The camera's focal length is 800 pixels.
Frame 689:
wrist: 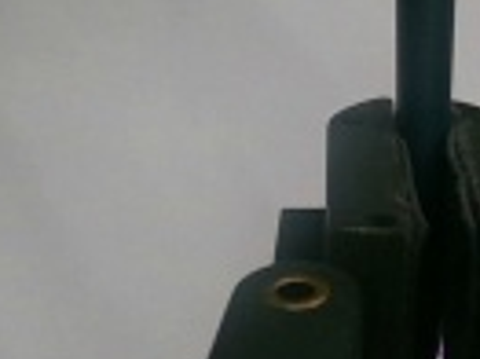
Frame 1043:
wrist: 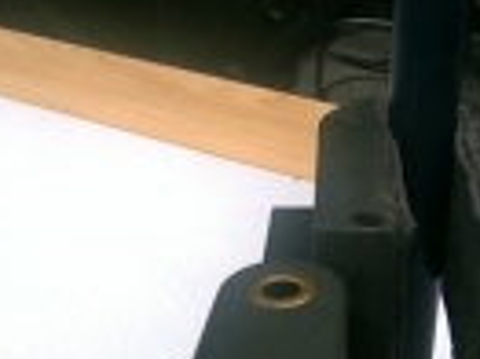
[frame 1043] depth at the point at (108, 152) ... 42.3 cm
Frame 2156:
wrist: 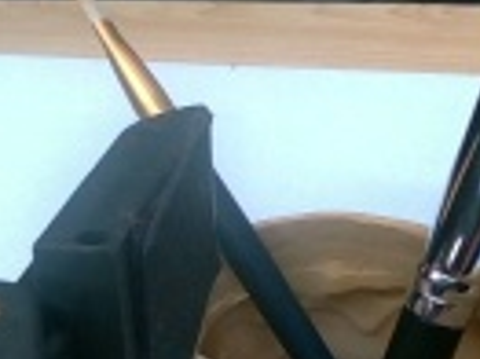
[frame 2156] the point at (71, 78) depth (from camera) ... 40.7 cm
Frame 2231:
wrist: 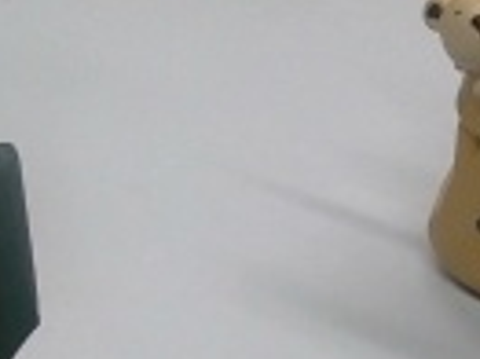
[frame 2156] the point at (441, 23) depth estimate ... 40.2 cm
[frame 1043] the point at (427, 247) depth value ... 9.4 cm
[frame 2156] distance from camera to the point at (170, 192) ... 8.4 cm
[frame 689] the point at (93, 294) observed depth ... 18.1 cm
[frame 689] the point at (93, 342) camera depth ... 17.4 cm
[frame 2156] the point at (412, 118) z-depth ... 31.5 cm
